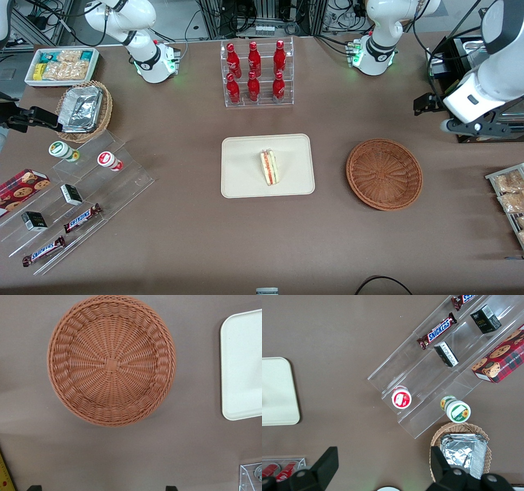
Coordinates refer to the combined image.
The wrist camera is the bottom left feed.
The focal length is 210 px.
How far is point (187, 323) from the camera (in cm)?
49.5
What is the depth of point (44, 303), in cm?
47.9
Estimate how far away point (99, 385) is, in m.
0.53
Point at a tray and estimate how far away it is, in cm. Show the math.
Position in the image: (249, 365)
Edges: (256, 310), (256, 416)
Span in the image = 416 - 310 = 106 px
True span: about 26.5 cm
Depth = focal length * true span / span in the image = 210 * 26.5 / 106 = 52.5 cm
